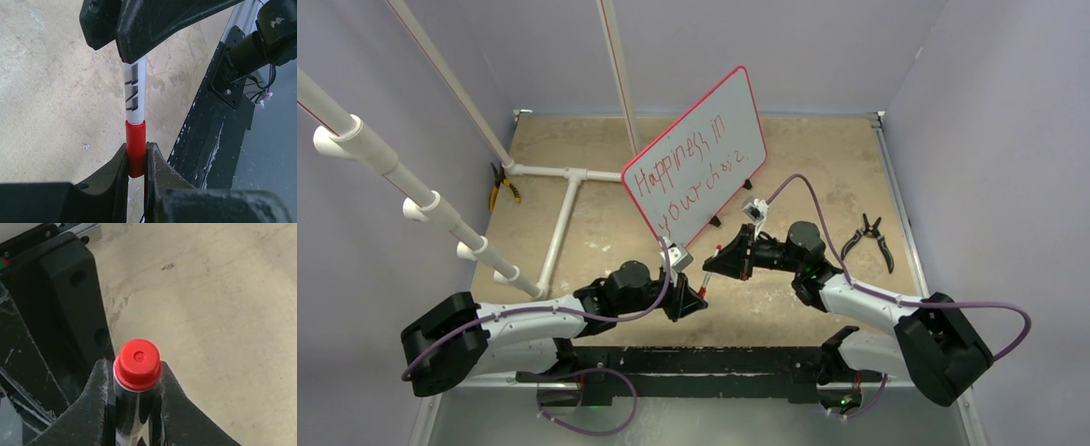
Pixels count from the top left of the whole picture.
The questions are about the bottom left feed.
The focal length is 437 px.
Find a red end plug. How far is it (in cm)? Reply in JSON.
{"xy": [136, 365], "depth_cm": 9.6}
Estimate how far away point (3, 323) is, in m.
0.17
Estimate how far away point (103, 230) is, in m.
0.53
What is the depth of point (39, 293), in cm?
18.6
